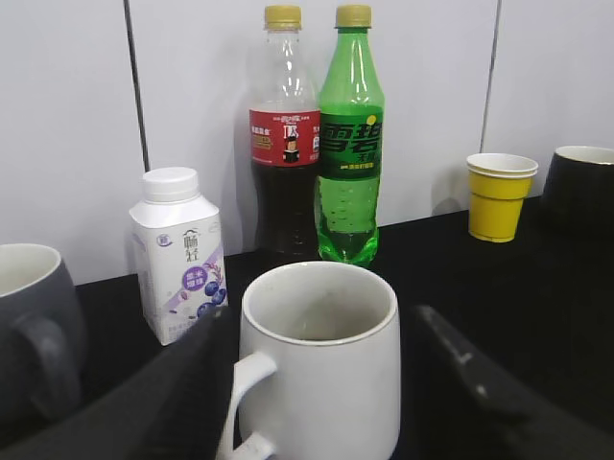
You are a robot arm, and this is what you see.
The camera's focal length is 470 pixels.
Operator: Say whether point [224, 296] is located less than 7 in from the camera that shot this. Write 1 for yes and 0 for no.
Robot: 0
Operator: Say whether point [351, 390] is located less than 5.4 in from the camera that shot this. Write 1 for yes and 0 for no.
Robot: 0
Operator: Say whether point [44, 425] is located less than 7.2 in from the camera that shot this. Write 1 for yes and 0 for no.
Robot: 0
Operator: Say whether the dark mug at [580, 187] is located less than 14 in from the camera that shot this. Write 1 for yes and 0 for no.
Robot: 0
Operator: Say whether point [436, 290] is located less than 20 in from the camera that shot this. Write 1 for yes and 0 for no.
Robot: 1
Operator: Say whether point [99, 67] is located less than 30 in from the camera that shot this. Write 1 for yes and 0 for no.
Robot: 1
